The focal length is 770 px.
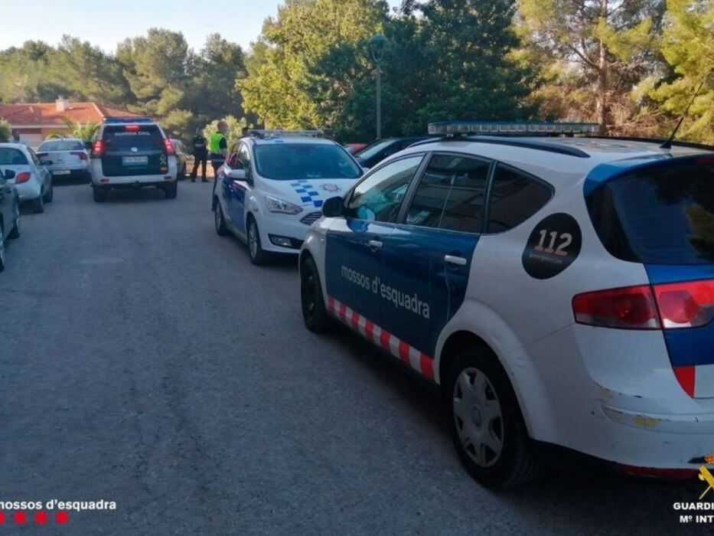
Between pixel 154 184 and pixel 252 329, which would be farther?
pixel 154 184

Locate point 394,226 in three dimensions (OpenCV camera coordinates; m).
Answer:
(0.25, -0.28, 5.17)

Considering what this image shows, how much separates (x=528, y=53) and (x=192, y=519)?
2961 cm

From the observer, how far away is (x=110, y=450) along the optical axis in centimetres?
457

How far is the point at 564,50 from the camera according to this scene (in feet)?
103

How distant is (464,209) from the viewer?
4392 mm

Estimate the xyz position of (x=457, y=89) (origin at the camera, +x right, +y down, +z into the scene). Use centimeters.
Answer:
(293, -520, 2237)

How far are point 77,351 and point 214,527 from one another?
3.39 metres

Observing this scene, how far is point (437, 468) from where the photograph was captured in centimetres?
429

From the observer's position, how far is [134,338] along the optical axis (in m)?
6.96

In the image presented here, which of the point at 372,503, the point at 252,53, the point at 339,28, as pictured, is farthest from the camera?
the point at 252,53

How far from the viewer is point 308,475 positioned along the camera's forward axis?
4211 millimetres

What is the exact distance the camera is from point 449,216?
4515 mm

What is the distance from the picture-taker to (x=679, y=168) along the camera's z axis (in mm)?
3475

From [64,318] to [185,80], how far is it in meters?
69.9

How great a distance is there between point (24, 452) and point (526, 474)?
2.90 m

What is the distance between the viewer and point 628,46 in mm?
27555

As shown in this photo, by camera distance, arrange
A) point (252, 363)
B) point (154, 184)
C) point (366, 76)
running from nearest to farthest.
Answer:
point (252, 363), point (154, 184), point (366, 76)

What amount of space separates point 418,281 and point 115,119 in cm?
1585

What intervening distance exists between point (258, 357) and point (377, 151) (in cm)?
964

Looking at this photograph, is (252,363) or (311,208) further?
(311,208)

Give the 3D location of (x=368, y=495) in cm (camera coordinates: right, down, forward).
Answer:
(6, 118, 397)

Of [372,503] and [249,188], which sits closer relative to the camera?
[372,503]
